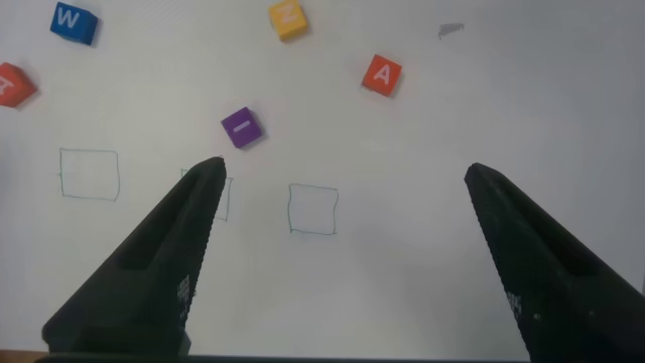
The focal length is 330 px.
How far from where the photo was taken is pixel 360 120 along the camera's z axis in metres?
0.336

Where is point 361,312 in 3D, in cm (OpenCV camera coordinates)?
(4.3, 13.2, 34.1)

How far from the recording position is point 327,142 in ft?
1.100

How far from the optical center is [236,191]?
33.3 centimetres

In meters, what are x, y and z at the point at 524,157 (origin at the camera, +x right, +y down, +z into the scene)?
(0.216, -0.029, 0.342)

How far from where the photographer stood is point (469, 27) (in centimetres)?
33.7

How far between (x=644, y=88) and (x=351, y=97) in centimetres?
31.3

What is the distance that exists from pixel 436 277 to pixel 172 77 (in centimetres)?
34.1

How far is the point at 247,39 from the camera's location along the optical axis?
1.083 feet

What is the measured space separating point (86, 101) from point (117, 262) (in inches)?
12.69

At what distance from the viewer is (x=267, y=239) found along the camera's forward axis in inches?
13.21

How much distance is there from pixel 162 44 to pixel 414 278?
35.2cm

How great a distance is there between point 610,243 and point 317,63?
1.200 ft

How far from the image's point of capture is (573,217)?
346 mm

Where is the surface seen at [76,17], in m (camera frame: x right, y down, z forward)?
(-0.233, -0.160, 0.309)

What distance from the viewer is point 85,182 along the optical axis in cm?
32.8

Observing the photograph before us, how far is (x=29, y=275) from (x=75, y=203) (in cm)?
8.7

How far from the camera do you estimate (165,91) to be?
328mm
